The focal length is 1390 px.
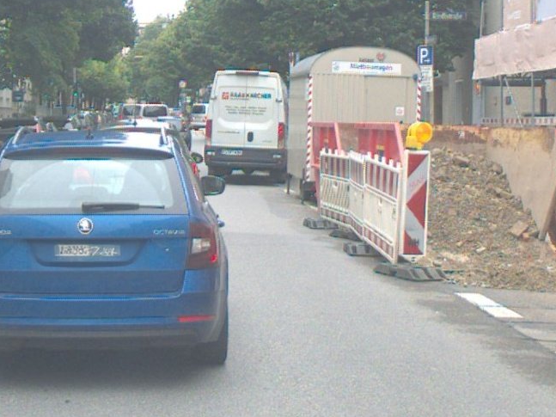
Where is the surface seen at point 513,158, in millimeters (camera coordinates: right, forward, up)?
(2938, 17736, 604)

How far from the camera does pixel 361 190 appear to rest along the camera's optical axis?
17.9 metres

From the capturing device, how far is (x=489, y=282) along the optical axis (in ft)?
46.2

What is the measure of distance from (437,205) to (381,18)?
77.7 ft

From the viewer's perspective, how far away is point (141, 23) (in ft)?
252

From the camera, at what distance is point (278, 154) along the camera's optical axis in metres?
33.8

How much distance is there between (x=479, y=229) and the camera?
15969 millimetres

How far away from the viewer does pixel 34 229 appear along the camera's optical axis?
7720mm

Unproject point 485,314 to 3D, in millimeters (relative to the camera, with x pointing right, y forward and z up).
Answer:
(1724, 11942, -839)

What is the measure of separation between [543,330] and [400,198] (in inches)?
153

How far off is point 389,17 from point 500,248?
24426 mm

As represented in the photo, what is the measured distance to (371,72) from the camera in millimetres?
26474

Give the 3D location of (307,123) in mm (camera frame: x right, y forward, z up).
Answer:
(560, 26921, 1563)

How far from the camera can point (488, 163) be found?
18.1 metres

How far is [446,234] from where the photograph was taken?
16.0 metres

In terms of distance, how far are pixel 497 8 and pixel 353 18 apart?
4.15m
